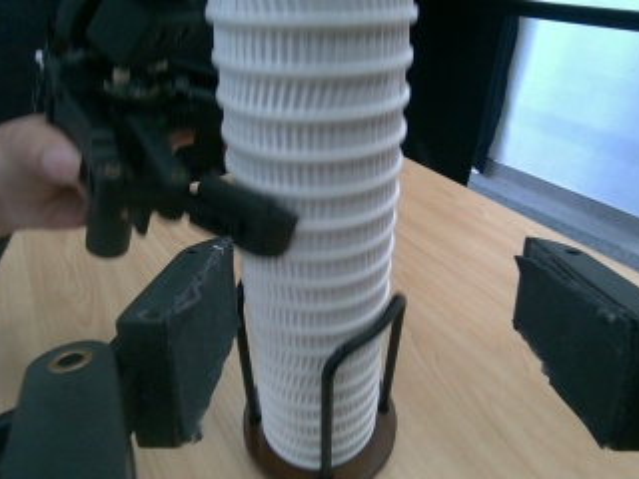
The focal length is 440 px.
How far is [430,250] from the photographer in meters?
0.488

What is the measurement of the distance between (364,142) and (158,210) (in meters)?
0.082

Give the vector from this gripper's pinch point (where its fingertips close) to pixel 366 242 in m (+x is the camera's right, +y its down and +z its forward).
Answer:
(0.007, -0.005, 0.076)

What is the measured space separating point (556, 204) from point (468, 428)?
5.847 ft

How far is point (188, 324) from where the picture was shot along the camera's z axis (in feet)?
0.241

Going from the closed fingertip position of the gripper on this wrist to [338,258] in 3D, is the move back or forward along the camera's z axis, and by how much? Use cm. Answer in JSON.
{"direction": "forward", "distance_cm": 7.3}

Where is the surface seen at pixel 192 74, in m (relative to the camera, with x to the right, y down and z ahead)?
(-0.068, -0.089, 0.236)

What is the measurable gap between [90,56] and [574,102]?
1865 mm

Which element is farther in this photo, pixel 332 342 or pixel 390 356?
pixel 390 356

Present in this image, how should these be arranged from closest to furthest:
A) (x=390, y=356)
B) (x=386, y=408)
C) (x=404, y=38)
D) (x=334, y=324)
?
1. (x=404, y=38)
2. (x=334, y=324)
3. (x=390, y=356)
4. (x=386, y=408)

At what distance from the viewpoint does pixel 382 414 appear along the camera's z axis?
0.301 metres

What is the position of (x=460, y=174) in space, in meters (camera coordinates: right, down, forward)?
(0.536, -0.246, 1.625)

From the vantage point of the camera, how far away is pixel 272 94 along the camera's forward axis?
152mm

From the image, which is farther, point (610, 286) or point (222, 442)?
point (222, 442)

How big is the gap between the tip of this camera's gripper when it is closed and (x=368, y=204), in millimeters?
70

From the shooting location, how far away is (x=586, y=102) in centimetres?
159.9

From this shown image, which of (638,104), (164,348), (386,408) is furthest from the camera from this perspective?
(638,104)

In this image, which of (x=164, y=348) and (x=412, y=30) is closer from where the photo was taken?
(x=164, y=348)

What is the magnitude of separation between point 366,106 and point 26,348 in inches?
14.74

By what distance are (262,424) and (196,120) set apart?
202mm

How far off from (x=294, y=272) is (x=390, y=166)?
0.198 feet

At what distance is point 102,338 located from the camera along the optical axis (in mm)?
385

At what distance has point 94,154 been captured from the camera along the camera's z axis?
0.168 m

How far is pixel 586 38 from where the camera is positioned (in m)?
1.524

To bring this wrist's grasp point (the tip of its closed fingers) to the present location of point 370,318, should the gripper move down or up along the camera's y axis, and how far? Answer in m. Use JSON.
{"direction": "down", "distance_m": 0.032}

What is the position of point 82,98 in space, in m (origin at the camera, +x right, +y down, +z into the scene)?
(-0.098, -0.059, 0.184)

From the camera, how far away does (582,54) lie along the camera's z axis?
1.553 meters
